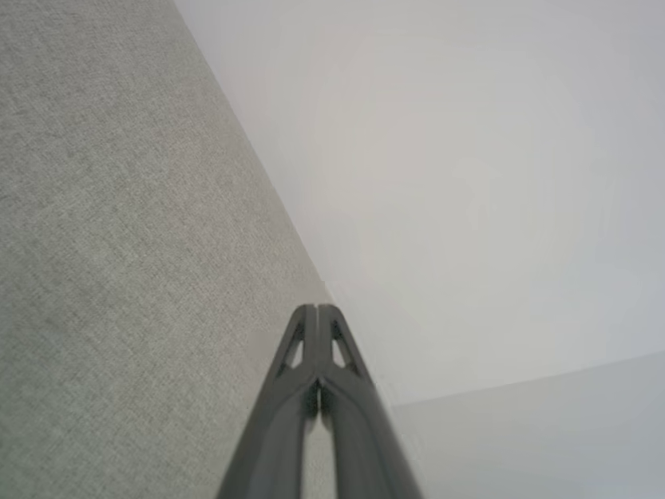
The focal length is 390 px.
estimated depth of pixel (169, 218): 20.7 centimeters
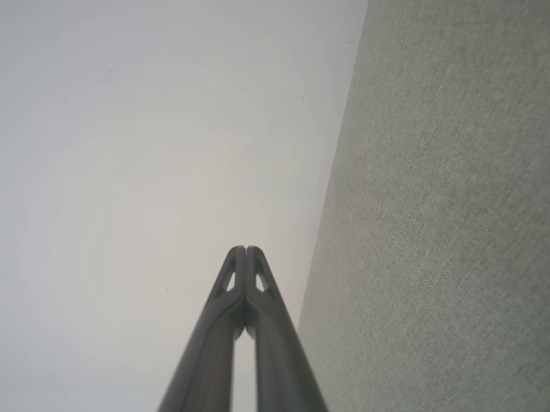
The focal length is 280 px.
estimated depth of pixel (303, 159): 57.0 centimeters
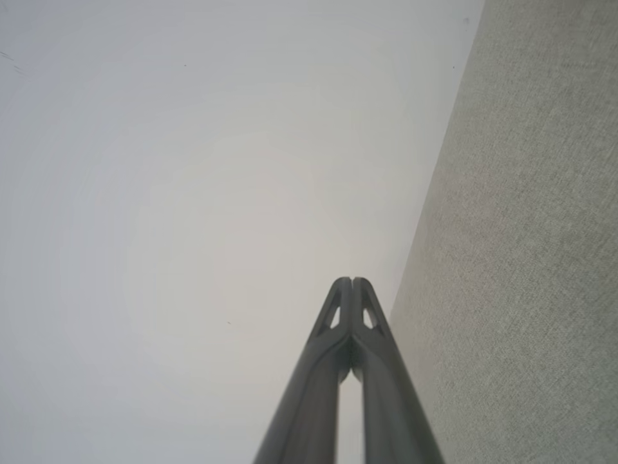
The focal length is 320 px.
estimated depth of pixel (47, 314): 70.4 centimeters
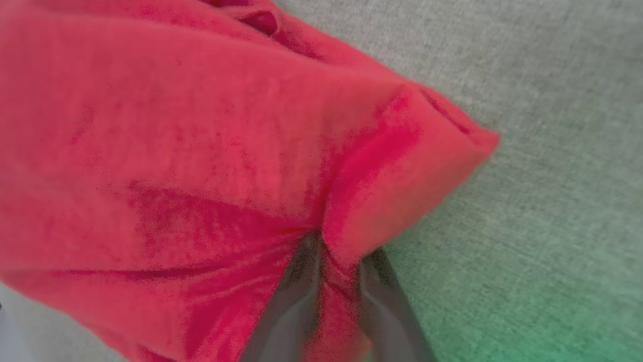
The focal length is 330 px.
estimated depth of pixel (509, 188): 7.8 centimeters
